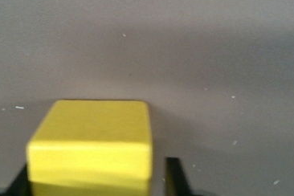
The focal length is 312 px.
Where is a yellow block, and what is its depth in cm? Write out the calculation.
Pixel: (92, 165)
Endpoints: (27, 173), (152, 173)
Apparent span = 152 - 27 = 125 px
Physical span ~ 4.9 cm
Depth = focal length * physical span / apparent span = 312 * 4.9 / 125 = 12.2 cm
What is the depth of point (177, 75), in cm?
16.5
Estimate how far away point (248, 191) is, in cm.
17.9
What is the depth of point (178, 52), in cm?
16.2
